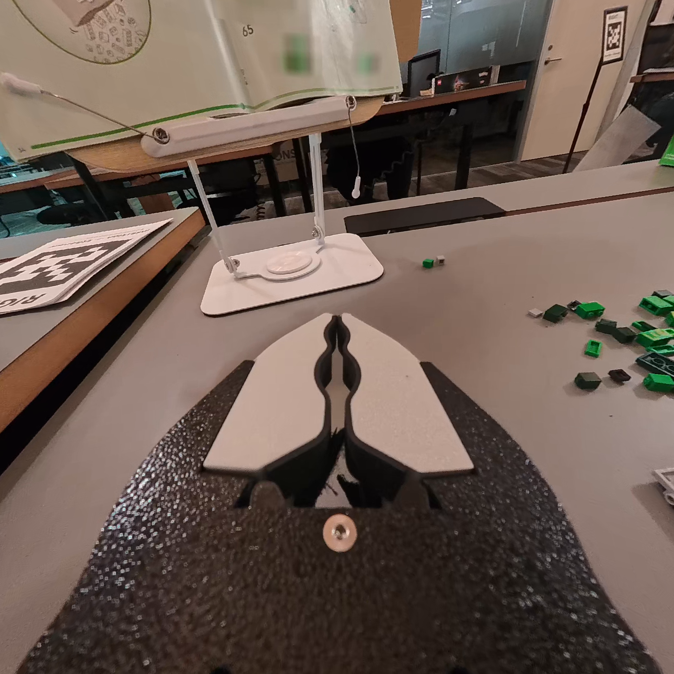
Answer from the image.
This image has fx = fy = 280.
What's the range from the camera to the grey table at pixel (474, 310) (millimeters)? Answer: About 270 mm.
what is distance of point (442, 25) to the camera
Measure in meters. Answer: Depth: 2.738 m.
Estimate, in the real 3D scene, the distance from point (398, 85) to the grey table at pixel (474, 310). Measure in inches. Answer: Approximately 11.2 in.
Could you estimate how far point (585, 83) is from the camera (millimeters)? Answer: Roughly 3059 mm from the viewpoint.
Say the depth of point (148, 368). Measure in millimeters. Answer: It's about 266 mm away.
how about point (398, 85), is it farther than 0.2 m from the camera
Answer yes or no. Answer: Yes.
